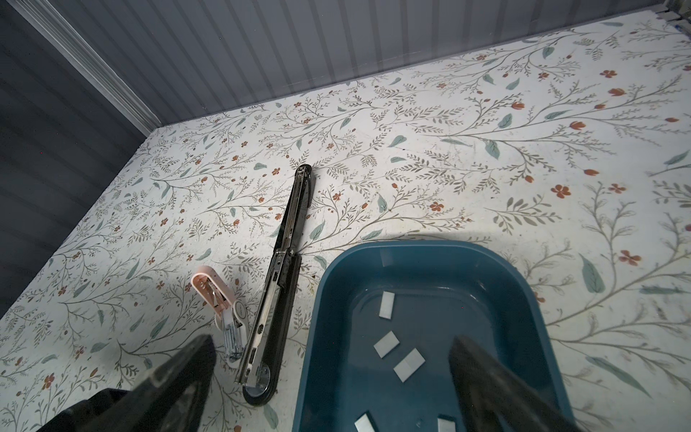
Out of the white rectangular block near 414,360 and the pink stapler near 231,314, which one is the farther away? the pink stapler
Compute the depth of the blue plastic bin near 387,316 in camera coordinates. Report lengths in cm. ~24.5 cm
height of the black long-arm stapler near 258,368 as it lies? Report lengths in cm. ~3.1 cm
